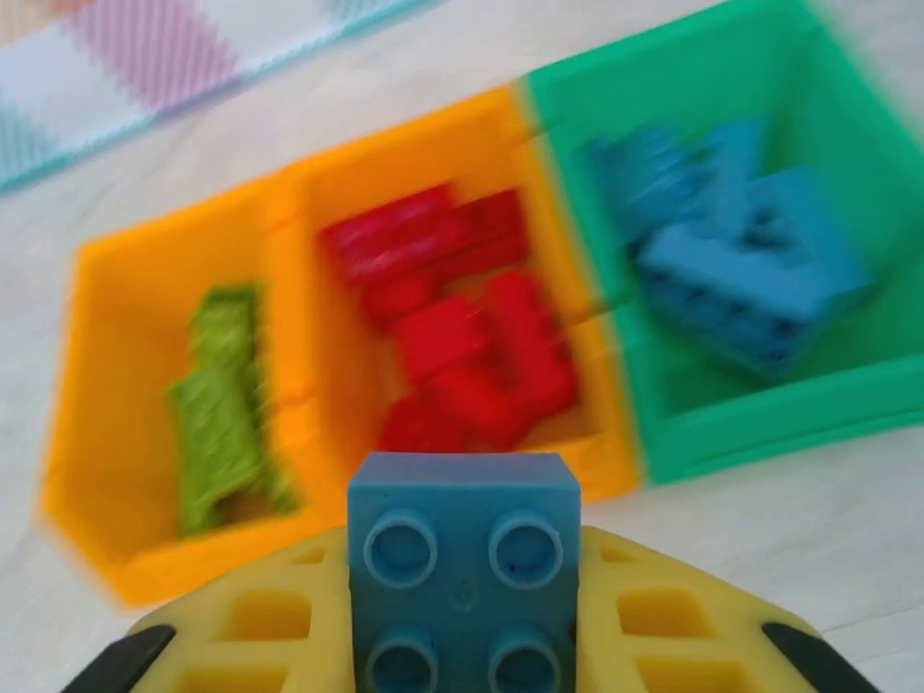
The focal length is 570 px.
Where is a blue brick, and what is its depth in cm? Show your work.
Position in the image: (467, 540)
Edges: (351, 573), (576, 573)
Size in pixels = 576 - 351 = 225 px
Physical size ≈ 2.9 cm
Depth = focal length × physical size / size in pixels = 570 × 2.9 / 225 = 7.3 cm
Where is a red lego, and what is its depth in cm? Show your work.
Position in the image: (534, 342)
Edges: (506, 273), (560, 412)
Size in pixels = √((560 - 506)² + (412 - 273)²) = 149 px
Physical size ≈ 7.0 cm
Depth = focal length × physical size / size in pixels = 570 × 7.0 / 149 = 26.8 cm
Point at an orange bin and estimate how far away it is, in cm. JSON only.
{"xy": [110, 494], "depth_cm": 25.8}
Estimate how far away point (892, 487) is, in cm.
22.2
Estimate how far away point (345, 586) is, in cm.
7.2
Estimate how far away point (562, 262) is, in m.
0.214
